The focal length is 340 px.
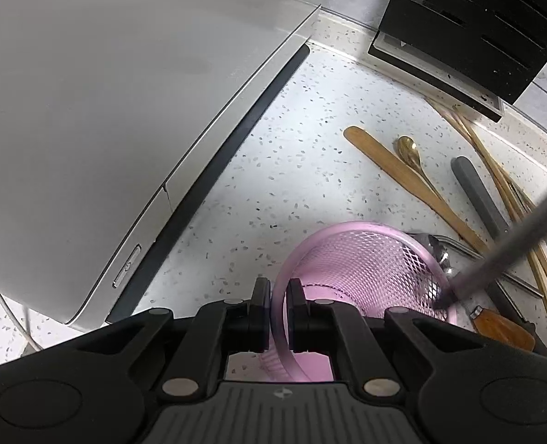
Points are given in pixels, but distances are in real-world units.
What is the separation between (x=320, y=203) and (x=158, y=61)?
18.3 cm

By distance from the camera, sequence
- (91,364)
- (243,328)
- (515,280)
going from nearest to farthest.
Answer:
1. (91,364)
2. (243,328)
3. (515,280)

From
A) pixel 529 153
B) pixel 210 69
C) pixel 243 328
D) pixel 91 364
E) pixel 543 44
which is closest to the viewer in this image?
pixel 91 364

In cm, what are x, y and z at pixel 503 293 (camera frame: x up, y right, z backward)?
(-6.7, 20.5, -25.4)

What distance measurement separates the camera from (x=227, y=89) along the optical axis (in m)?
0.212

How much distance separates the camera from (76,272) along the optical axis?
5.44 inches

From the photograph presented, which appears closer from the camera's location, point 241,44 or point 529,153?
point 241,44

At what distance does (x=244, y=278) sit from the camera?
24.3 cm

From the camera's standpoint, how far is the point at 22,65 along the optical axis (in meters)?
0.062

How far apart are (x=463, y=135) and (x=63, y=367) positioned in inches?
16.06

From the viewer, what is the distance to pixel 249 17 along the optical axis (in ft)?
0.591

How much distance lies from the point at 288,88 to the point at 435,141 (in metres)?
0.167

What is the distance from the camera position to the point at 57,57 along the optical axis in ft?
0.239

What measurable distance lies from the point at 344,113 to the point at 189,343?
29.9 centimetres

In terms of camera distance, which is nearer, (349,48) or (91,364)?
(91,364)

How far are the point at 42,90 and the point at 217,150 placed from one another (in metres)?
0.210

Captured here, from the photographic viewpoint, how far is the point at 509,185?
32.1 cm

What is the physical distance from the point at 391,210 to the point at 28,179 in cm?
26.7

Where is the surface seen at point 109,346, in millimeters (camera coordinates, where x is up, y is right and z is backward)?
(-32, -42, -77)

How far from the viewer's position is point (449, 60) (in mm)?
278

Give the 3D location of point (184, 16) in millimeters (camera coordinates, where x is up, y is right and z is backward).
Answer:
(85, -38, -121)

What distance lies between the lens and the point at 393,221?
0.280 meters

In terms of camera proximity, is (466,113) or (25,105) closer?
(25,105)
